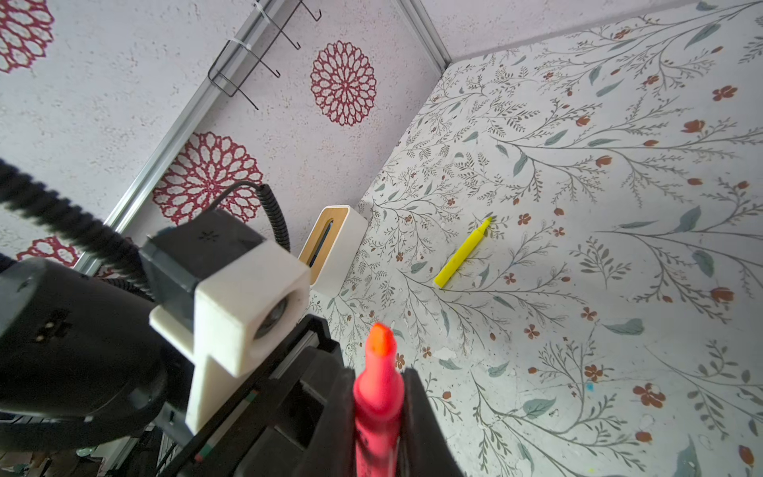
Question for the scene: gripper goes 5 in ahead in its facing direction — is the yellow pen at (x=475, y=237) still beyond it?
yes
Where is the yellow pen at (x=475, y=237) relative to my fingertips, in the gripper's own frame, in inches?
right by 5.5 in / down by 3.5 in / forward by 10.7 in
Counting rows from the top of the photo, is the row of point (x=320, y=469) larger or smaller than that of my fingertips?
larger
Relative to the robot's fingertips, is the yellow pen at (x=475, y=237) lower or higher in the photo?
higher
